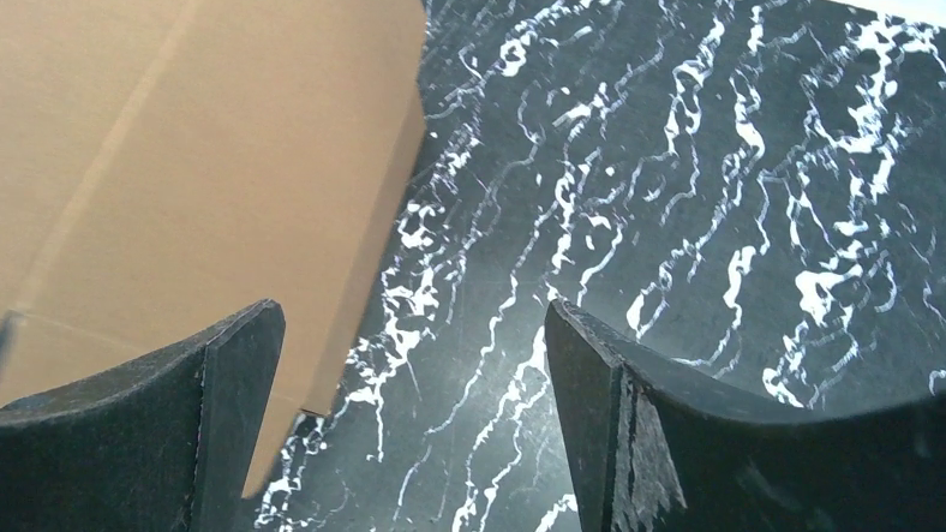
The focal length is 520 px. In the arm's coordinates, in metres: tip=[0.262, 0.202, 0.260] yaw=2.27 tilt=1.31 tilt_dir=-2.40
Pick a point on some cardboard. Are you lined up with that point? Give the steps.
Cardboard: pixel (177, 114)
Going straight down, the gripper lands at: (470, 416)
Offset right in the image: about -0.103 m
Offset up in the image: about 0.096 m
Image right, in the arm's axes = (cos(yaw), sin(yaw)) = (cos(2.27), sin(2.27)) = (-0.644, 0.765)
Image up, in the arm's axes = (-sin(yaw), cos(yaw)) = (-0.765, -0.644)
Move = offset right * image right + offset up * image up = -0.103 * (-0.644, 0.765) + 0.096 * (-0.765, -0.644) = (-0.007, -0.141) m
Goal = tip + move = (0.262, 0.202) + (-0.007, -0.141) = (0.255, 0.061) m
Distance to move = sqrt((-0.007)^2 + (-0.141)^2) = 0.141 m
Lined up (within 0.02 m)? 0.141 >= 0.02, so no
